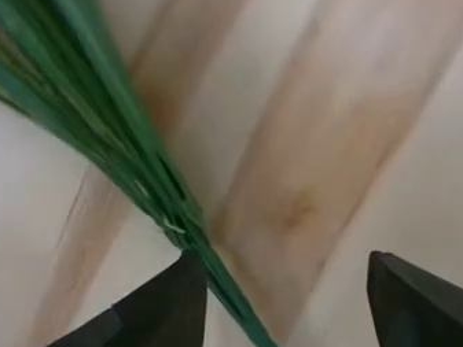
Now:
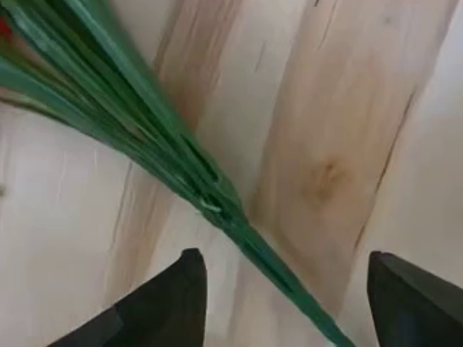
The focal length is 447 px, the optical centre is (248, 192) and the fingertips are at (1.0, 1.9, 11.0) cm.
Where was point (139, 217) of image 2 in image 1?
[92, 220]
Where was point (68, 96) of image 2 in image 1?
[30, 84]
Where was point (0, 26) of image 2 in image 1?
out of view
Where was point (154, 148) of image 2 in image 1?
[120, 155]
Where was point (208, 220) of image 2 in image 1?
[168, 238]
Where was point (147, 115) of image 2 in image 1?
[119, 121]
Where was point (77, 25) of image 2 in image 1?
[51, 6]
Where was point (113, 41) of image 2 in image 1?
[90, 31]
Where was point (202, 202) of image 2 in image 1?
[165, 220]
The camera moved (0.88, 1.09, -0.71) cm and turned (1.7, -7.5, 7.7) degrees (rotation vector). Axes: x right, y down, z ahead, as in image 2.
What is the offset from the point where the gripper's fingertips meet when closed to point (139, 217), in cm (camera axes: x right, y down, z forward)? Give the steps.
Match in image 1: (92, 220)
Lens distortion: small
Corrected for the turn = (92, 220) rotated by (-1.7, 7.5, -7.7) degrees = (160, 248)
Disparity in y = 248 - 217 = 31 px
Pixels from centre = 248 - 192 = 56 px
Depth = (focal length * move down - pixels from centre * move ahead) / disparity = (447 * 1.09 - 56 * (-0.71)) / 31 = (487.23 - (-39.76)) / 31 = 526.99 / 31 = 17.0 cm
Right of the camera = (x - centre x) * depth / focal length = (139 - 248) * 17.0 / 447 = -4.1 cm
Down from the camera = (y - centre y) * depth / focal length = (217 - 192) * 17.0 / 447 = 1.0 cm
From the fingertips = (right, down, depth) - fingertips = (-4.1, 1.0, 17.0) - (1.0, 1.9, 11.0) = (-5.1, -0.9, 6.0) cm
Between the fingers? no
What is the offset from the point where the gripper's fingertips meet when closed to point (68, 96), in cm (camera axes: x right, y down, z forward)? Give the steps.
Match in image 1: (30, 84)
Lens distortion: small
Corrected for the turn = (30, 84) rotated by (-1.7, 7.5, -7.7) degrees = (89, 128)
Disparity in y = 128 - 96 = 32 px
Pixels from centre = 128 - 192 = -64 px
Depth = (focal length * move down - pixels from centre * move ahead) / disparity = (447 * 1.09 - (-64) * (-0.71)) / 32 = (487.23 - 45.44) / 32 = 441.79 / 32 = 13.8 cm
Right of the camera = (x - centre x) * depth / focal length = (68 - 248) * 13.8 / 447 = -5.6 cm
Down from the camera = (y - centre y) * depth / focal length = (96 - 192) * 13.8 / 447 = -3.0 cm
From the fingertips = (right, down, depth) - fingertips = (-5.6, -3.0, 13.8) - (1.0, 1.9, 11.0) = (-6.6, -4.9, 2.8) cm
Between the fingers? no
